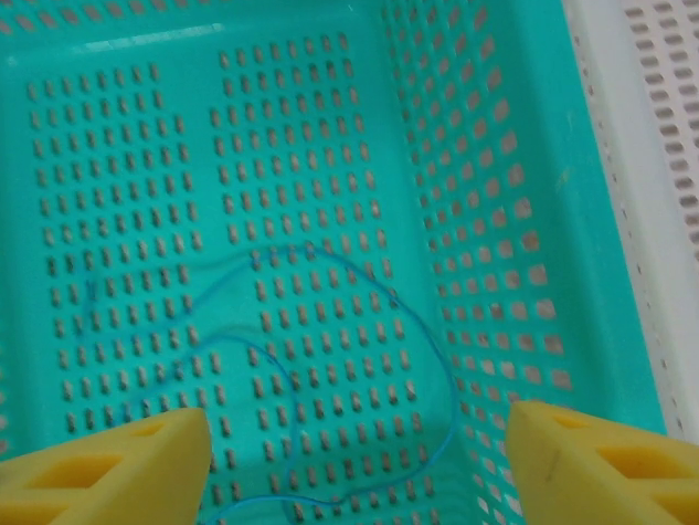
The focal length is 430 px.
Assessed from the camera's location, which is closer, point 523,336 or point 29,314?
point 523,336

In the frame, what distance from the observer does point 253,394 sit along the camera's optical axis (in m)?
0.21

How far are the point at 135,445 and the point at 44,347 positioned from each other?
0.17 meters

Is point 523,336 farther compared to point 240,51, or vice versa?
point 240,51

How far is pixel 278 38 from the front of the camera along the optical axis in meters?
0.22

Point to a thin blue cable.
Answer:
[308, 251]

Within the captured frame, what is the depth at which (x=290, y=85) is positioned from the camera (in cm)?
22.1

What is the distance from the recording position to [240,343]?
0.686ft

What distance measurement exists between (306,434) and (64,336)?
0.13 m

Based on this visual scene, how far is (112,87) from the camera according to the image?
0.721 ft

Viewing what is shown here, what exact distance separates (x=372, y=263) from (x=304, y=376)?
6.4cm

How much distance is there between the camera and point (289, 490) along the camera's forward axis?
0.20 meters

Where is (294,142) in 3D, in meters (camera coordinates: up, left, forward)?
(0.061, 0.028, 0.219)

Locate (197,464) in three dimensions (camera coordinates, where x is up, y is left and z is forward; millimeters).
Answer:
(-42, 32, 89)

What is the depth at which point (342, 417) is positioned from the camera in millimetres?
206

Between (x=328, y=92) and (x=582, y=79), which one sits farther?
(x=328, y=92)

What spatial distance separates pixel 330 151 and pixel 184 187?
0.07 meters

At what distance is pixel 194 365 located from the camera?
208 mm
